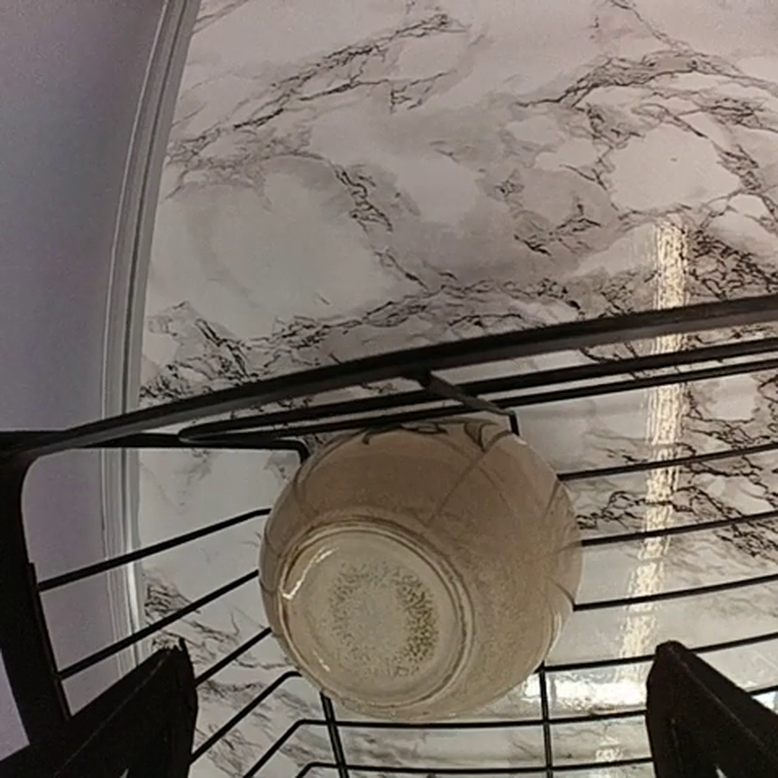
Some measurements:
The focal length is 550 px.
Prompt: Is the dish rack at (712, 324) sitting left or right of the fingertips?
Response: right

